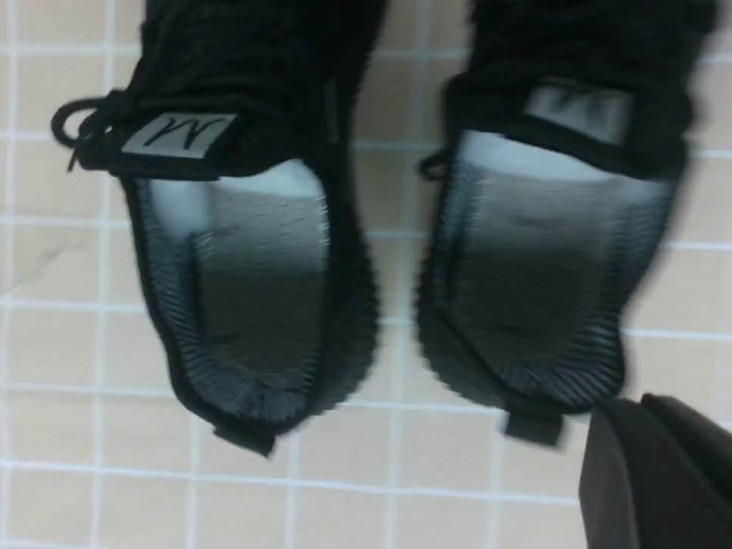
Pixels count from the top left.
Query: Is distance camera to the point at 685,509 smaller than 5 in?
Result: yep
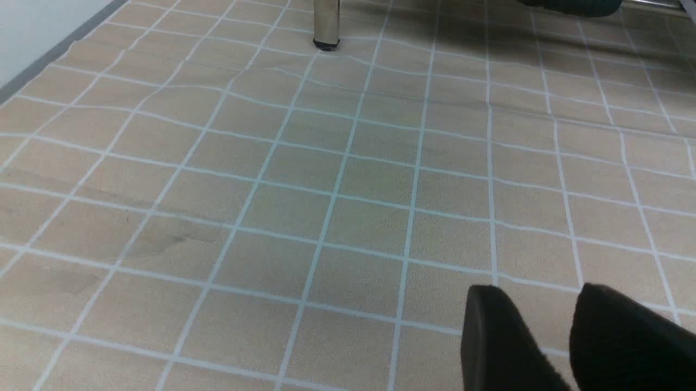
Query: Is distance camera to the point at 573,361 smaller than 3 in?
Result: nope
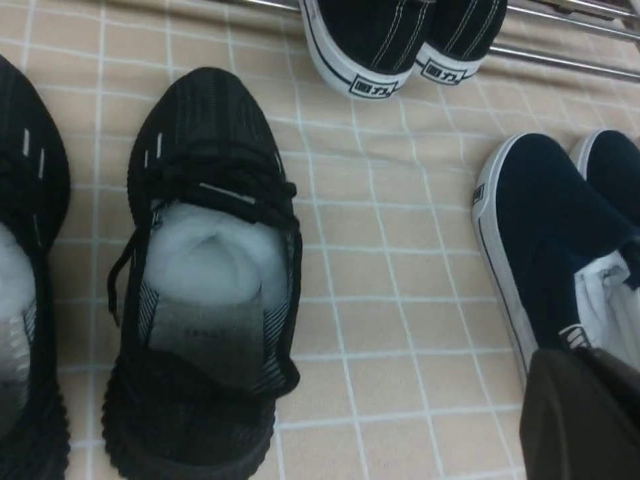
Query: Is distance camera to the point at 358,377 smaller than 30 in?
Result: yep
